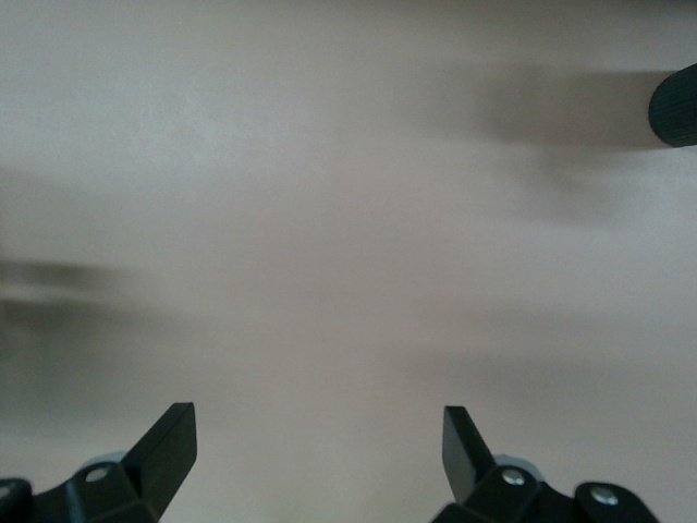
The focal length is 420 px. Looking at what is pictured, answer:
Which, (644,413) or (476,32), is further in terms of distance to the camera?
(644,413)

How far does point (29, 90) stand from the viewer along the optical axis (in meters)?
0.558

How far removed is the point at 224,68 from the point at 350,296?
344 millimetres

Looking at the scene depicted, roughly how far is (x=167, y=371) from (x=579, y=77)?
2.256 ft

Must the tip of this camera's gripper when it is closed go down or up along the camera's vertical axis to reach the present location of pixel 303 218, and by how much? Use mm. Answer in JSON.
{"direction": "up", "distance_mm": 120}

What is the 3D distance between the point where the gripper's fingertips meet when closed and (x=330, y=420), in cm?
48.2

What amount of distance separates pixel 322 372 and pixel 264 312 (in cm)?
12.0

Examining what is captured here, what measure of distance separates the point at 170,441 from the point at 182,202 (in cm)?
49.8

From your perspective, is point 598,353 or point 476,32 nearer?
point 476,32

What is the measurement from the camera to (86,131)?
22.18 inches

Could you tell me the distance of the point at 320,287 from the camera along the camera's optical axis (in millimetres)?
584

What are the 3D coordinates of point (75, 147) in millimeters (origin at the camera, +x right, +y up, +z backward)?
(-375, 157, -567)

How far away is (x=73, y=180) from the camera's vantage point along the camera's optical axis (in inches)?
22.61

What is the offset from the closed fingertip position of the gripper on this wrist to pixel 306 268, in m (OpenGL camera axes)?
(-0.051, 0.052, -0.417)

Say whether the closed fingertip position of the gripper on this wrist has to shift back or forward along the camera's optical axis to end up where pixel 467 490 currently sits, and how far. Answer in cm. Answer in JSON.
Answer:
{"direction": "back", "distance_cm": 4.5}

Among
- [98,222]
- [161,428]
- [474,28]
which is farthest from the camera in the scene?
[98,222]

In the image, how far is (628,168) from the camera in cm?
54.4

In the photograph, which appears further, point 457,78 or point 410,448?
point 410,448

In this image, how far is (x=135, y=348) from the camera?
60.9 centimetres

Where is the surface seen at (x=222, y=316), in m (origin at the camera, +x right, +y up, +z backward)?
(-0.182, -0.076, -0.596)

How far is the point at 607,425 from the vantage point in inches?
23.59

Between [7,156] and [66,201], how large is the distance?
0.323 ft

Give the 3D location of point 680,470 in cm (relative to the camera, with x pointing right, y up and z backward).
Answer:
(47.5, -29.9, -60.5)

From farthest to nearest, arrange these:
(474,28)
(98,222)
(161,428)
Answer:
(98,222) → (474,28) → (161,428)

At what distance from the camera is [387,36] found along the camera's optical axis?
531mm

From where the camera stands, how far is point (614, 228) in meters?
0.557

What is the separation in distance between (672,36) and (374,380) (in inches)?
22.99
